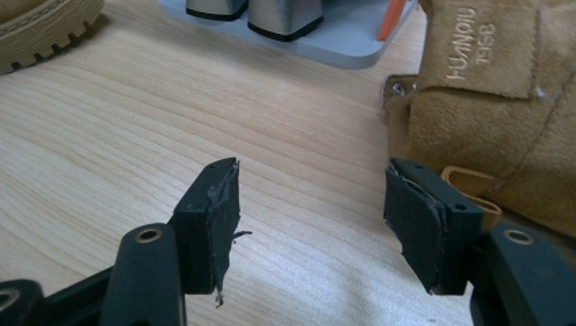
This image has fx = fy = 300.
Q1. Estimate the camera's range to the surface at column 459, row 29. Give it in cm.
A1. 11.0

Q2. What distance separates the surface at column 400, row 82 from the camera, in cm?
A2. 19.9

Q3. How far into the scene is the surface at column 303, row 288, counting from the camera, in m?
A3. 0.137

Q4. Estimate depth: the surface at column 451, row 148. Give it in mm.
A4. 110

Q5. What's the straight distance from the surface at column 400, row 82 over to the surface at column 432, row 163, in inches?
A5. 3.9

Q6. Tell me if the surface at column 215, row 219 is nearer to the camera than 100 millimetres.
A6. yes

